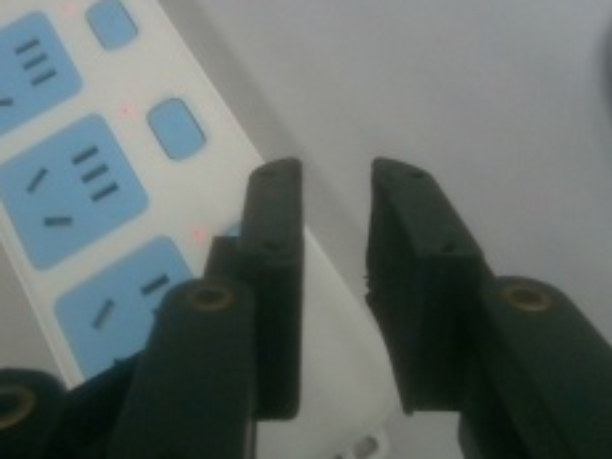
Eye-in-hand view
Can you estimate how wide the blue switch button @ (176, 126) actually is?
Probably around 12 mm.
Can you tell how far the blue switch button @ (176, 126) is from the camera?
I'd estimate 161 mm.
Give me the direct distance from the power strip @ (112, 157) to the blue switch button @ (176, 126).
That's roughly 19 mm.
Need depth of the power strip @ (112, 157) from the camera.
About 158 mm from the camera.
